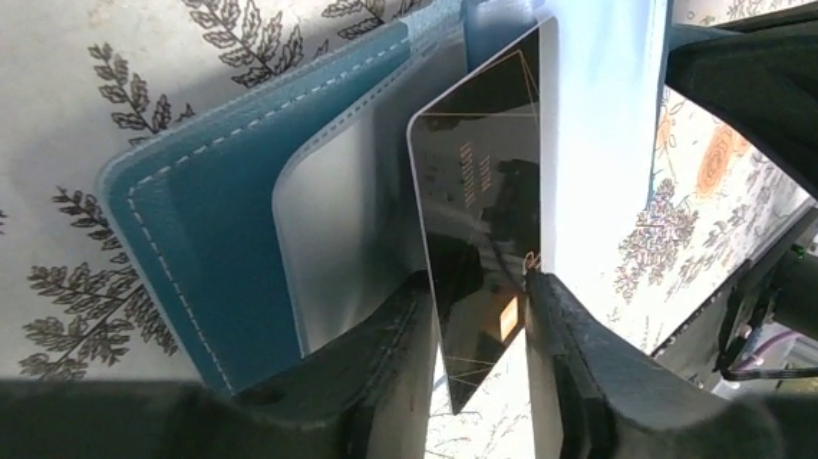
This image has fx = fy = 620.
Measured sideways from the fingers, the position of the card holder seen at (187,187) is 44mm to the left.
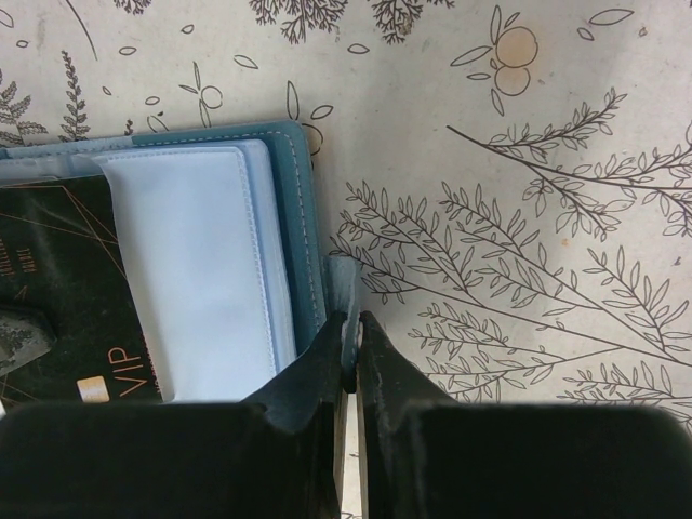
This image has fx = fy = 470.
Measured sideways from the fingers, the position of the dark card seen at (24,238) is 101mm to the left.
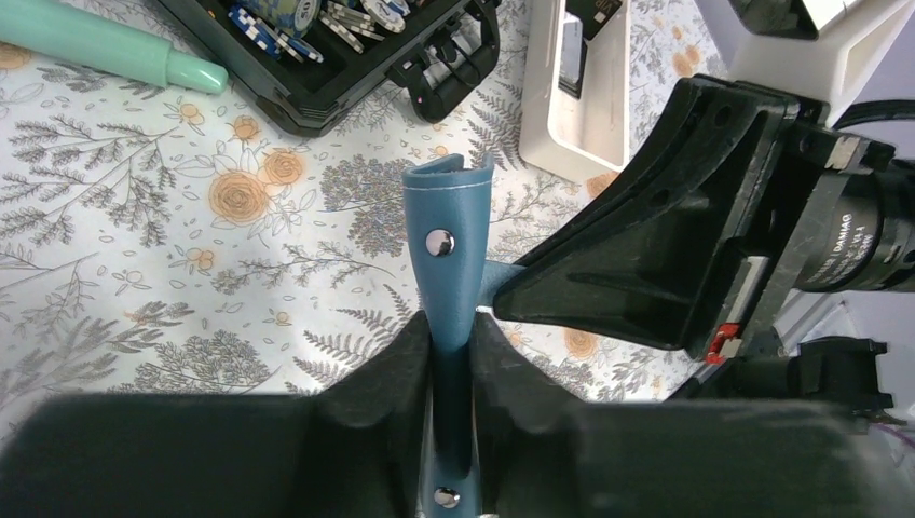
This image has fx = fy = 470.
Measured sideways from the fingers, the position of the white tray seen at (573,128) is 127mm to the right.
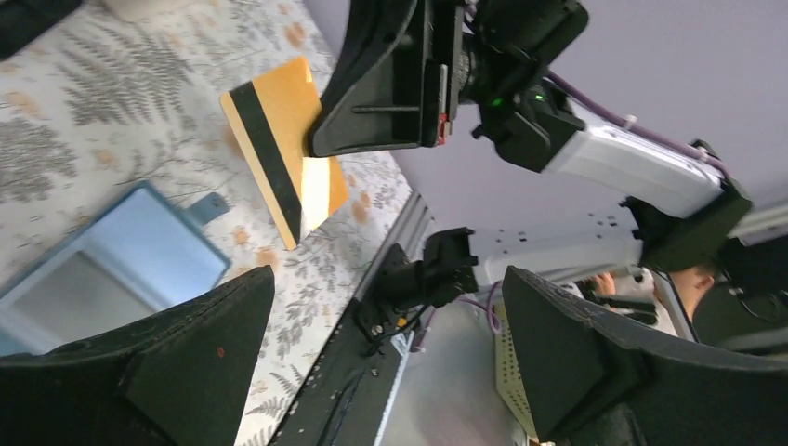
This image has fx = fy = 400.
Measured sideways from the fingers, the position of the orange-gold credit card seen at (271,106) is 55mm to the left.
